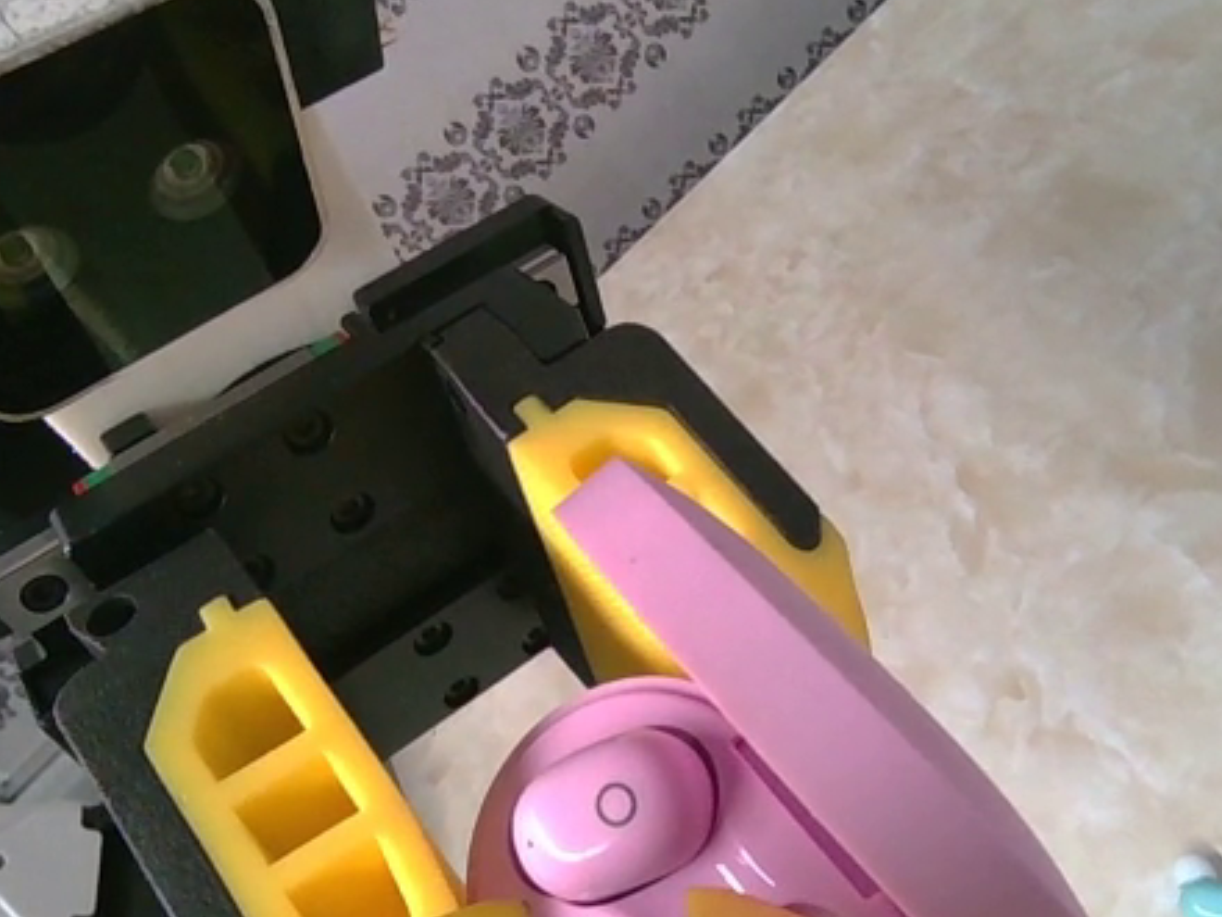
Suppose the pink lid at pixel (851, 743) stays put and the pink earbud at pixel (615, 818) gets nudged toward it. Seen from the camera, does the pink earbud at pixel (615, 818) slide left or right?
Right
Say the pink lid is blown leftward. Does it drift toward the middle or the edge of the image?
The middle
